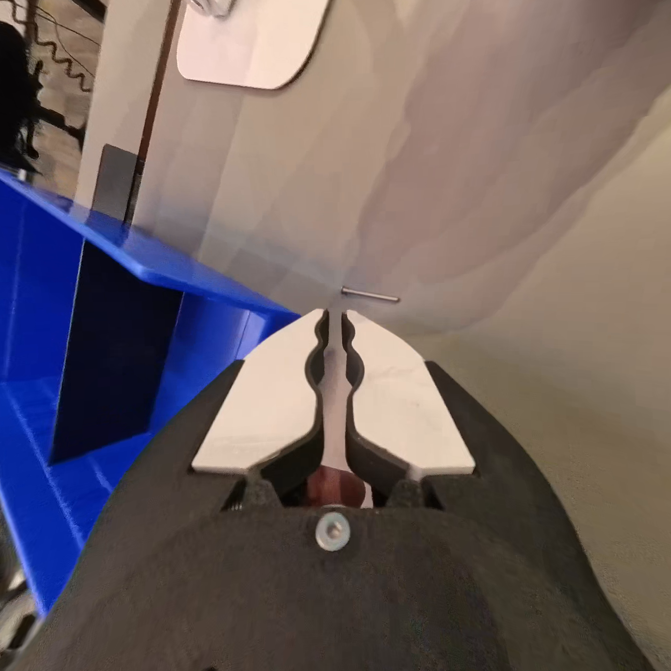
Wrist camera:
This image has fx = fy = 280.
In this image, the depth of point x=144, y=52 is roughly 11.7 inches.
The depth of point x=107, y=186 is 13.5 inches.
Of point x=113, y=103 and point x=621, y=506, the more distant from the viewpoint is point x=113, y=103.
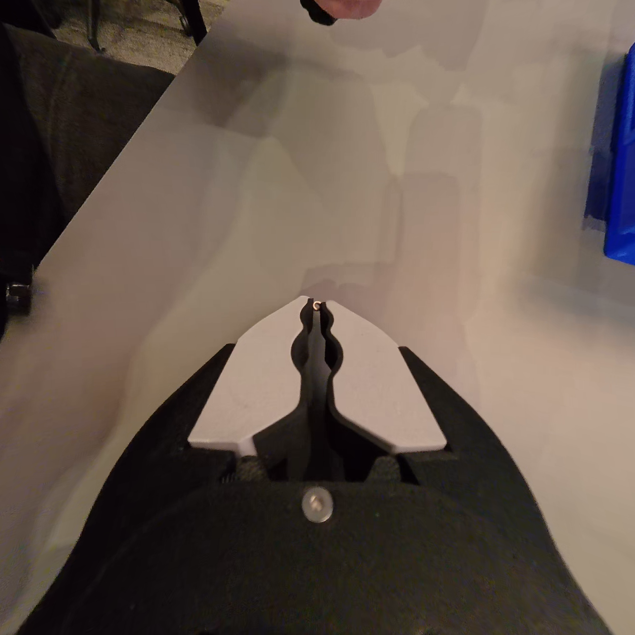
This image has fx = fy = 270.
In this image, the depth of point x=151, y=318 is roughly 6.1 inches.
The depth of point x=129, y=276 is 6.4 inches.
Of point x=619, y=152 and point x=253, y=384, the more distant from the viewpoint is point x=619, y=152.
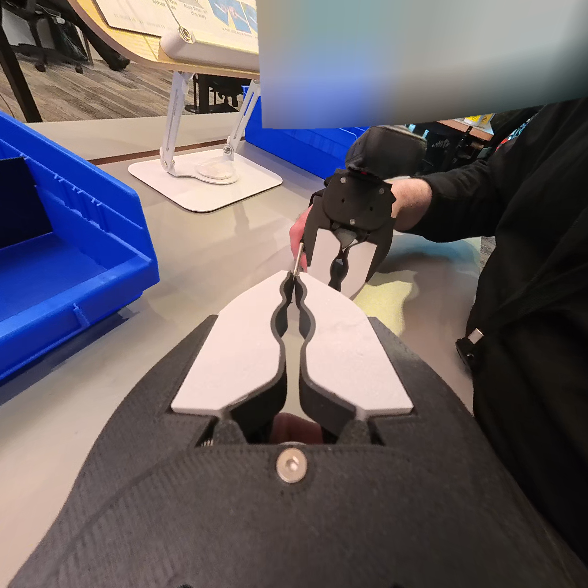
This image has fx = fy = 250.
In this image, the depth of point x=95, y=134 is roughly 17.5 inches.
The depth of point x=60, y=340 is 6.6 inches.
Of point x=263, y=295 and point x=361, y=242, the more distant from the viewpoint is point x=361, y=242.
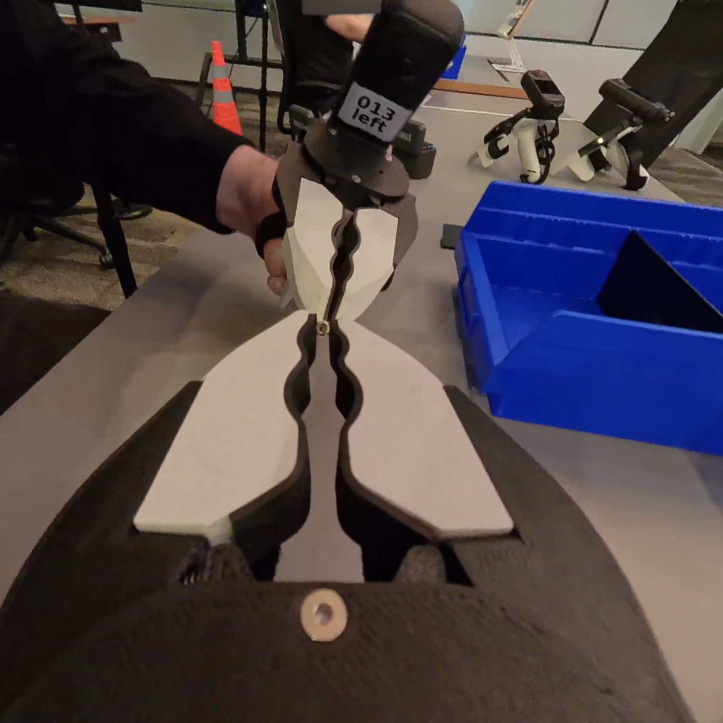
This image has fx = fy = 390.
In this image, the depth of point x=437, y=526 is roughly 2.7 inches.
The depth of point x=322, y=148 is 9.0 inches.
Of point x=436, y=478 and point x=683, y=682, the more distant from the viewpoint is point x=683, y=682.
